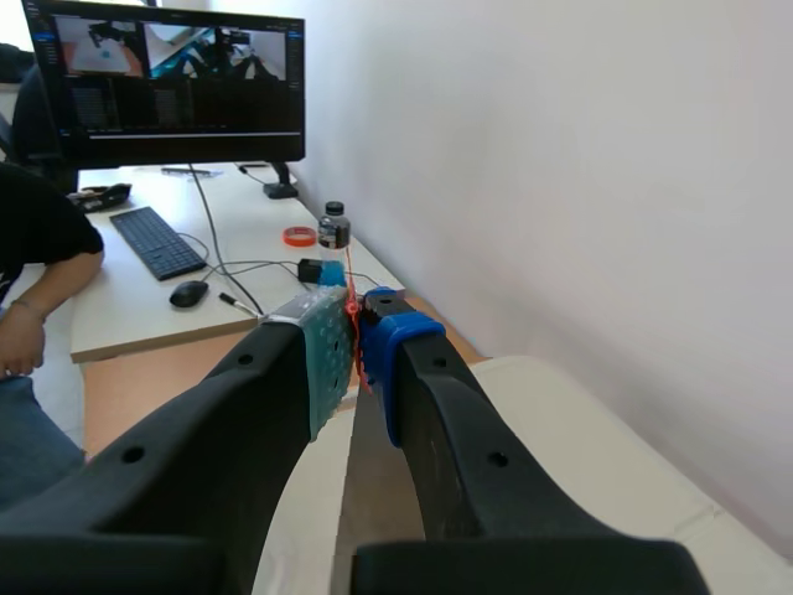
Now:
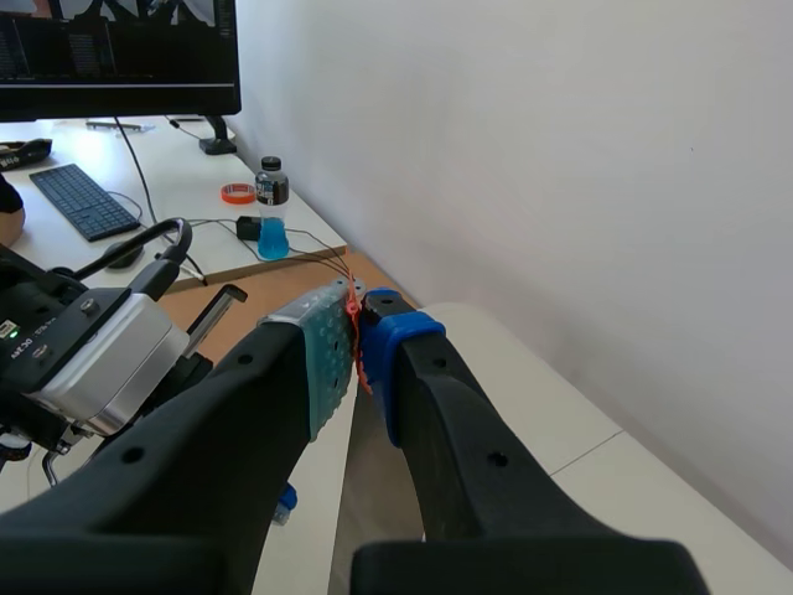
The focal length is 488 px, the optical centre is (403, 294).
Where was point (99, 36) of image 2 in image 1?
[181, 91]
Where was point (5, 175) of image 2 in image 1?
[89, 217]
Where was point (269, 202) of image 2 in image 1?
[331, 246]
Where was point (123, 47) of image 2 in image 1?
[201, 100]
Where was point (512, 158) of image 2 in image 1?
[583, 205]
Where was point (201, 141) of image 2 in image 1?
[265, 186]
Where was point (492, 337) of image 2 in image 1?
[565, 393]
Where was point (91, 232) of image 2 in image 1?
[161, 271]
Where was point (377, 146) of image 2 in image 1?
[439, 192]
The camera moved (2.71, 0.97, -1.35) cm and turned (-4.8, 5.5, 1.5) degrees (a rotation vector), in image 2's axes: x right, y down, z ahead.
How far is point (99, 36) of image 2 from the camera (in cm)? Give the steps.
Same point in image 1: (181, 91)
Lens distortion: small
Without the rotation = (181, 91) rotated by (4.8, -5.5, -1.5) degrees = (105, 36)
Shift in x = 105 - 99 = 6 px, too small to triangulate
Depth ≈ 111.2 cm
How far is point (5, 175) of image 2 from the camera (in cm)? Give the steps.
Same point in image 1: (89, 217)
Lens distortion: too large to triangulate
Depth ≈ 124.0 cm
